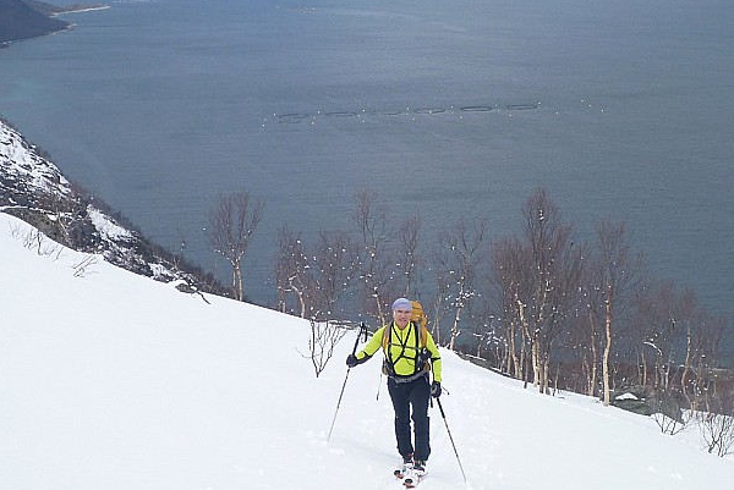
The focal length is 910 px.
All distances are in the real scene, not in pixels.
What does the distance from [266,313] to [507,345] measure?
1565cm

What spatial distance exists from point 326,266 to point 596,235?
15049 mm

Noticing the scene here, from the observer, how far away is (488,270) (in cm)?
4205

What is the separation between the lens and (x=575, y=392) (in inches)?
1263

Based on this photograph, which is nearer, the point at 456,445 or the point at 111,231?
the point at 456,445

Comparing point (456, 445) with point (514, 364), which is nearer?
point (456, 445)

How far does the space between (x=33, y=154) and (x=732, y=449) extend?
46.3 m

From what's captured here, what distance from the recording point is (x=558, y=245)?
31689 millimetres

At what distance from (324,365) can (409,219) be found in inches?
1330

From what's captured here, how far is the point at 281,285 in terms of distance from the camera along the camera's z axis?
39531 mm

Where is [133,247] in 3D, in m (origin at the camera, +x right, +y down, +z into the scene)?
(-10.28, 0.07, 41.28)

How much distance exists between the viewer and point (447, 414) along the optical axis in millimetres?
12852

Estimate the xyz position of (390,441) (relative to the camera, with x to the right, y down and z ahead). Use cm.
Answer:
(28, 225, 1065)

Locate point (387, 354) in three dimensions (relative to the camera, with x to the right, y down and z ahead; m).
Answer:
(0.22, 1.13, 9.55)

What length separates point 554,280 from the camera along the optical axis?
3129 cm

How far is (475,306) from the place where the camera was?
39.7 metres

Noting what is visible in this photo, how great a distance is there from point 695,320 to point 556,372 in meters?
5.77

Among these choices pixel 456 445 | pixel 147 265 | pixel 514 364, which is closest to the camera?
pixel 456 445

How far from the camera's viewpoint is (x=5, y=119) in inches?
3139

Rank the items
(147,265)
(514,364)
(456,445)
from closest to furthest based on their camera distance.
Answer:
(456,445)
(514,364)
(147,265)

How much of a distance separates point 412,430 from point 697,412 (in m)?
19.7

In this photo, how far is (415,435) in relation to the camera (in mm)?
9527
